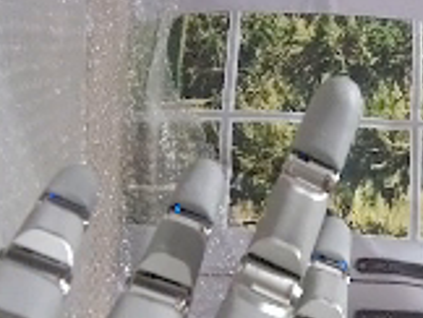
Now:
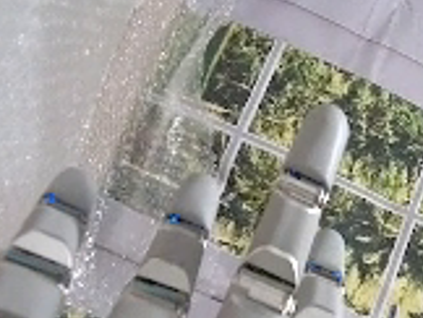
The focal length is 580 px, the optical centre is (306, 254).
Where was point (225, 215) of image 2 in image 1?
[238, 196]
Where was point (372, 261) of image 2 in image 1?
[393, 184]
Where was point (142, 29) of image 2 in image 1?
[102, 54]
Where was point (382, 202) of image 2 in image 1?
[383, 123]
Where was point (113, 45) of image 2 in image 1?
[80, 77]
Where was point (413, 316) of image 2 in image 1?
out of view
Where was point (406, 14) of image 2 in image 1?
out of view
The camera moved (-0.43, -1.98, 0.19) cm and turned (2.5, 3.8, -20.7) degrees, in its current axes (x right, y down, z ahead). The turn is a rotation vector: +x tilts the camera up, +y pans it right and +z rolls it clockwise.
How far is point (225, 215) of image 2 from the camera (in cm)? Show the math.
Same point in image 1: (238, 196)
Lens distortion: small, but non-square pixels can throw off triangulation
Depth ≈ 58.5 cm
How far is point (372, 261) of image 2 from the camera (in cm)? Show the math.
Same point in image 1: (393, 184)
Lens distortion: small, but non-square pixels can throw off triangulation
Depth ≈ 59.8 cm
